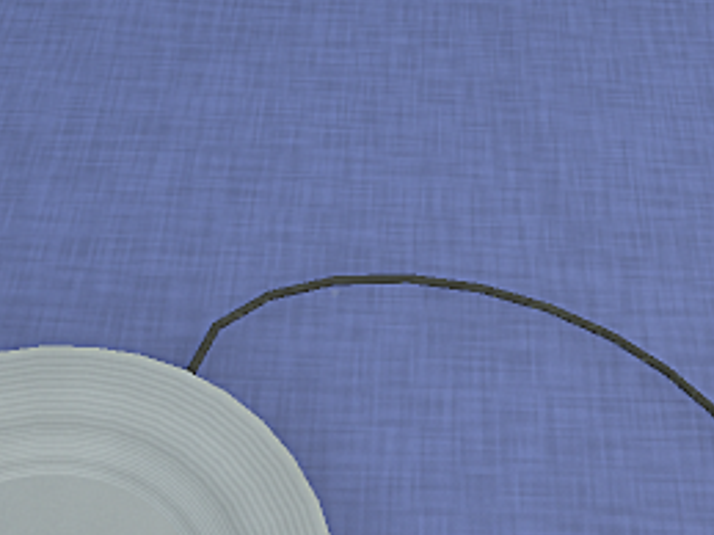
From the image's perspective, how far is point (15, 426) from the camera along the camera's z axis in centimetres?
32.7

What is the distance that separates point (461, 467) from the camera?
32.6 centimetres

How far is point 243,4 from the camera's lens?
1.478ft

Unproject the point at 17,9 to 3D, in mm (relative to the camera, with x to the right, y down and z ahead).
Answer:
(-142, -108, 449)

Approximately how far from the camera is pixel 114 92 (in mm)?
422

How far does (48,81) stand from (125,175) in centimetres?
6.0

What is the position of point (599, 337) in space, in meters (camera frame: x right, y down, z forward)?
(0.086, 0.025, 0.352)

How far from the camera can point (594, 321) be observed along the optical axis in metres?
0.356

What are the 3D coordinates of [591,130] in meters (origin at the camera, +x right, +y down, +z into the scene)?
(0.095, -0.055, 0.407)

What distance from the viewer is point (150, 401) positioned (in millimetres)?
328

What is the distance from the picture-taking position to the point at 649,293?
362 millimetres

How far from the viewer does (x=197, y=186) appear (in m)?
0.394

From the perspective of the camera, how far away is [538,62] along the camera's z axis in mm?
429
